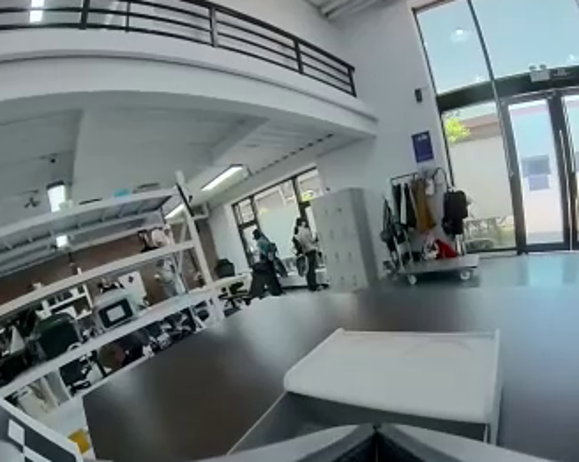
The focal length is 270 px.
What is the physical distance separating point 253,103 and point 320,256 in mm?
3571

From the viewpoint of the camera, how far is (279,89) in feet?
9.87

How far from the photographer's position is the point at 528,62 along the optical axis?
2789 mm

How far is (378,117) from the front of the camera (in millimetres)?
4355

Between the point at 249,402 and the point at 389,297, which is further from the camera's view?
the point at 389,297

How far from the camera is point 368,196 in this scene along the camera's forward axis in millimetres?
4704

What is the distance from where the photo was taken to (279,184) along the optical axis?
624.9 cm

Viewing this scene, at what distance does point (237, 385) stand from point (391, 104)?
474.9 cm

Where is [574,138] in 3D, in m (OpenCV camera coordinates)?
(3.933, -1.681, 2.475)

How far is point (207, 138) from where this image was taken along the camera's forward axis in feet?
12.90

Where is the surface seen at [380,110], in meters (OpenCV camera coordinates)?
(1.422, -2.118, 4.313)

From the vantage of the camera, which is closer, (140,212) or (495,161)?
(140,212)

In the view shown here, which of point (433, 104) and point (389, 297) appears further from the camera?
point (433, 104)

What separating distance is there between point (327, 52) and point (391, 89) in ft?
3.88

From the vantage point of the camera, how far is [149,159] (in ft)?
12.96

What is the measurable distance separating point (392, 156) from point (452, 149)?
101.2 cm

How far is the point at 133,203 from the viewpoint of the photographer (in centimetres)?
214.4
